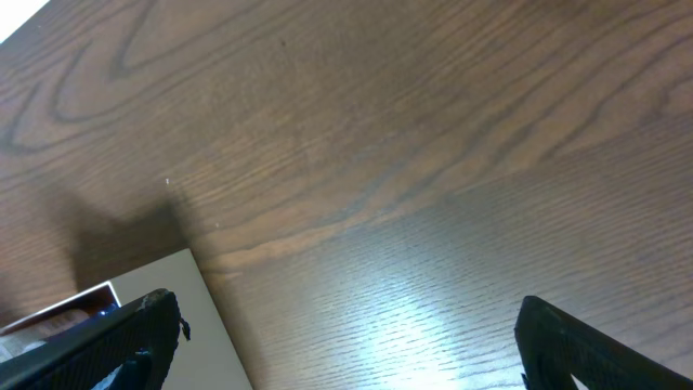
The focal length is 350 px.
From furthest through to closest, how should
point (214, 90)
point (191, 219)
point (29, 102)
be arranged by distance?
point (29, 102) > point (191, 219) > point (214, 90)

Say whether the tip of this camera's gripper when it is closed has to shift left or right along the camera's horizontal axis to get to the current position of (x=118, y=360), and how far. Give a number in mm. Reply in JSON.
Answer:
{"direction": "left", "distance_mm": 47}

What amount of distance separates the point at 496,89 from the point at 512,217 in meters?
0.098

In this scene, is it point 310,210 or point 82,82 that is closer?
point 310,210

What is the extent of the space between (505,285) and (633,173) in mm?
121

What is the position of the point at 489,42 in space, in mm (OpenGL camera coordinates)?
(109, 112, -259)

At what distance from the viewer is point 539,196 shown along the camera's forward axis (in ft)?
0.866

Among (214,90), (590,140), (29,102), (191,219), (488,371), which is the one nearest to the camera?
(590,140)

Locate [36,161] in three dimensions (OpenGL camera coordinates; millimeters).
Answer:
(-368, 37, -416)

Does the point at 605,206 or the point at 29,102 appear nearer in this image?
the point at 605,206

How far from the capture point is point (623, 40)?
23.6 centimetres

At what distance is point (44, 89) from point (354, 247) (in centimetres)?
39.6

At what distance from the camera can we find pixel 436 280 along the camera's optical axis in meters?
0.296

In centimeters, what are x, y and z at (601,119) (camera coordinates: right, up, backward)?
(18.2, 5.2, -24.6)

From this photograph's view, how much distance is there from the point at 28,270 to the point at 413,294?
0.487m

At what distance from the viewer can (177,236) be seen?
0.370 m

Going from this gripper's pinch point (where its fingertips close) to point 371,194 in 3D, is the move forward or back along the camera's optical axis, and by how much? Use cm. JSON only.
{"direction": "forward", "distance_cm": 20.7}

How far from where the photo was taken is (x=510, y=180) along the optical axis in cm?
26.9

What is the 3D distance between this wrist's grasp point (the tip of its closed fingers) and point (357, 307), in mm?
237

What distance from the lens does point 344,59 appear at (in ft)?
0.961

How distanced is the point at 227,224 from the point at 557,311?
315mm

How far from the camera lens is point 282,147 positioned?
1.052ft

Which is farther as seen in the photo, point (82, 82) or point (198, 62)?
point (82, 82)

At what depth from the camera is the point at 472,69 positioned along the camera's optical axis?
0.265 m

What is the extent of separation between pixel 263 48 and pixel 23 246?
413 millimetres

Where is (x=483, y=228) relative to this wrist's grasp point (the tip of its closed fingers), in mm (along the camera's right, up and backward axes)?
(112, 7, -185)

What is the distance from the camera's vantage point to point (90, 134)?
15.22 inches
